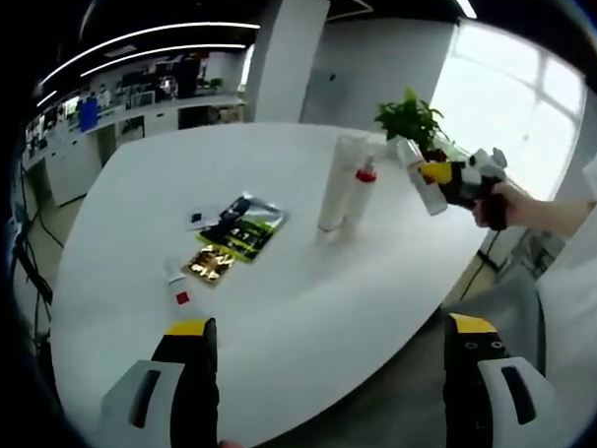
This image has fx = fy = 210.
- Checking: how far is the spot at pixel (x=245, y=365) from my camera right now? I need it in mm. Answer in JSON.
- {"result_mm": 184}
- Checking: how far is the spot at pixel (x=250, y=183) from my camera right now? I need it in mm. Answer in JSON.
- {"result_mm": 491}
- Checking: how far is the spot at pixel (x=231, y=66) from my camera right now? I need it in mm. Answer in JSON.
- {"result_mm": 3999}
